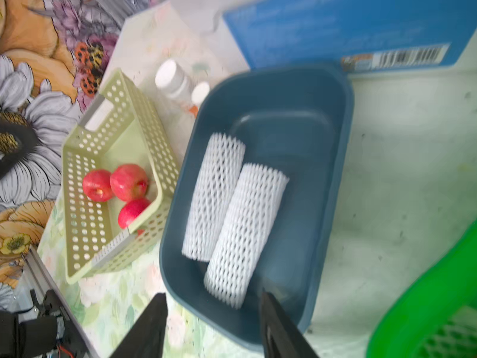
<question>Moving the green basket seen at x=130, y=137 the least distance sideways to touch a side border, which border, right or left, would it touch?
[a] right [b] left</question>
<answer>[b]</answer>
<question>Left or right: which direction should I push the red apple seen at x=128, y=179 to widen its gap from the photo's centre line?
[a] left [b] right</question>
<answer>[a]</answer>
